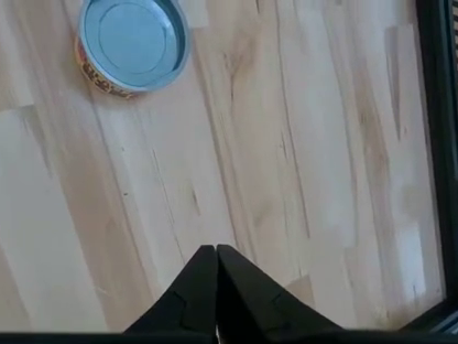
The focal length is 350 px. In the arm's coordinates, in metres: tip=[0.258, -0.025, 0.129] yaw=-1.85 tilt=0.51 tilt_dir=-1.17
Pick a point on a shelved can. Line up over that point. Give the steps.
Shelved can: at (132, 40)
Spot straight below the gripper: (111, 218)
Offset right in the picture ≈ 0.008 m
Offset up in the picture ≈ 0.110 m
Picture right, in the arm's axes = (cos(yaw), sin(yaw)) = (cos(-1.85), sin(-1.85)) = (-0.276, -0.961)
Picture up, in the arm's axes = (-sin(yaw), cos(yaw)) = (0.961, -0.276)
Move = offset right × picture right + offset up × picture up = 0.008 × (-0.276, -0.961) + 0.110 × (0.961, -0.276) = (0.104, -0.038) m
Goal = tip + move = (0.258, -0.025) + (0.104, -0.038) = (0.362, -0.063) m
Distance to move = √(0.104² + (-0.038)²) = 0.111 m
Lined up to begin with (within 0.02 m)? 0.111 ≥ 0.02, so no
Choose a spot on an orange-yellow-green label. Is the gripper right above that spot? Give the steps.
Orange-yellow-green label: at (105, 84)
Spot straight below the gripper: (111, 218)
Offset right in the picture ≈ -0.008 m
Offset up in the picture ≈ 0.084 m
Picture right, in the arm's axes = (cos(yaw), sin(yaw)) = (cos(-1.85), sin(-1.85)) = (-0.276, -0.961)
Picture up, in the arm's axes = (-sin(yaw), cos(yaw)) = (0.961, -0.276)
Move = offset right × picture right + offset up × picture up = -0.008 × (-0.276, -0.961) + 0.084 × (0.961, -0.276) = (0.083, -0.015) m
Goal = tip + move = (0.258, -0.025) + (0.083, -0.015) = (0.341, -0.040) m
Distance to move = √(0.083² + (-0.015)²) = 0.084 m
Lined up (within 0.02 m)? 0.084 ≥ 0.02, so no
